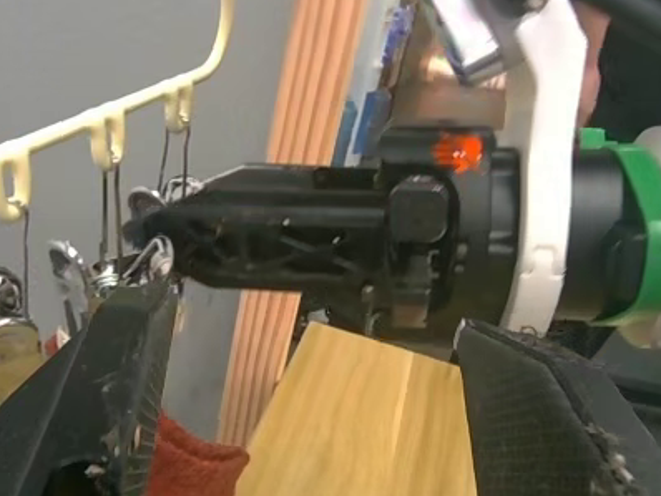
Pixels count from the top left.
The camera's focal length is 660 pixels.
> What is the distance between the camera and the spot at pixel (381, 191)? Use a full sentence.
The z-distance from the camera to the spot at pixel (381, 191) is 0.161 meters.
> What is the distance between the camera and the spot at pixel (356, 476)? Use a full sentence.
The z-distance from the camera to the spot at pixel (356, 476) is 0.442 meters.
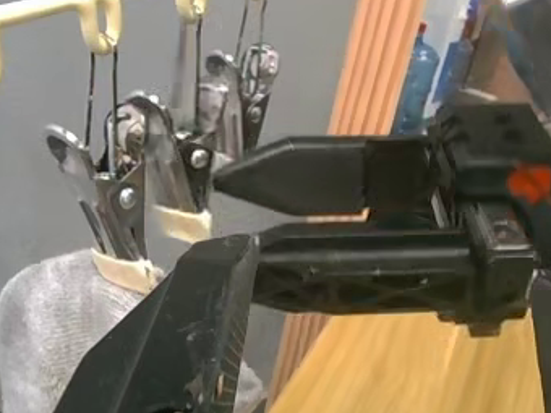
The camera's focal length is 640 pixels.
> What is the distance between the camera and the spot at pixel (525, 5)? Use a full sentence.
The z-distance from the camera to the spot at pixel (525, 5) is 0.131 meters.
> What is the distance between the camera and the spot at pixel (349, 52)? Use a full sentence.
The z-distance from the camera to the spot at pixel (349, 52) is 0.662 meters.
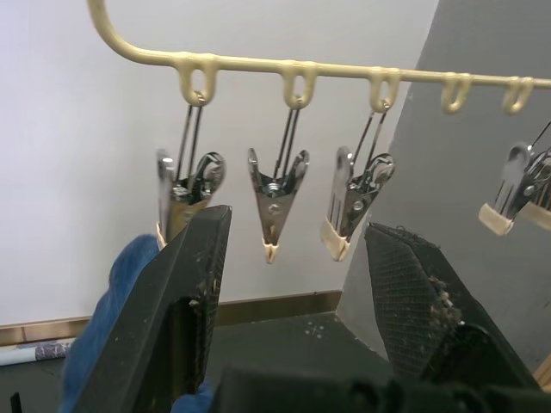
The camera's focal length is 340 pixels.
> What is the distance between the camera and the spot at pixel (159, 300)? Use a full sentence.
The z-distance from the camera to the spot at pixel (159, 300) is 0.062 meters.
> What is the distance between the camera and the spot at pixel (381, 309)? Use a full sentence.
The z-distance from the camera to the spot at pixel (381, 309) is 0.090 meters.
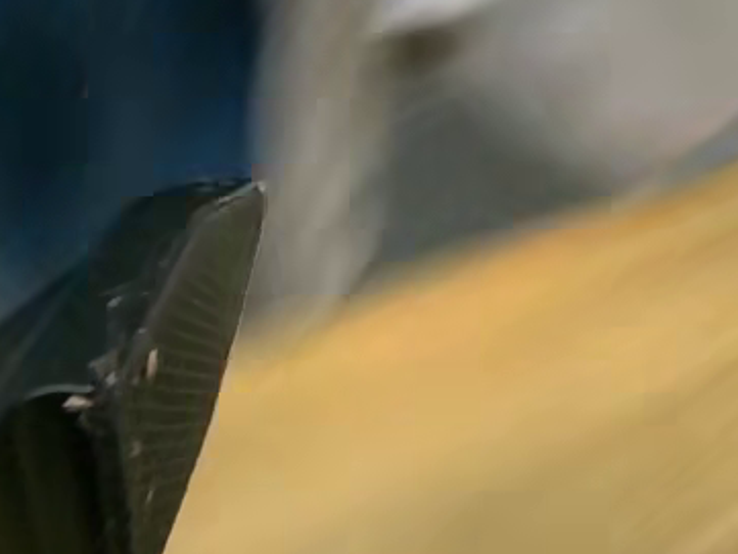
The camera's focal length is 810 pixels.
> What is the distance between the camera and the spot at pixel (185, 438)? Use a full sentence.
The z-distance from the camera to the spot at pixel (185, 438) is 0.079 meters.
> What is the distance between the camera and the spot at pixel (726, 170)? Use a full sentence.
The z-distance from the camera to the spot at pixel (726, 170) is 0.306 meters.
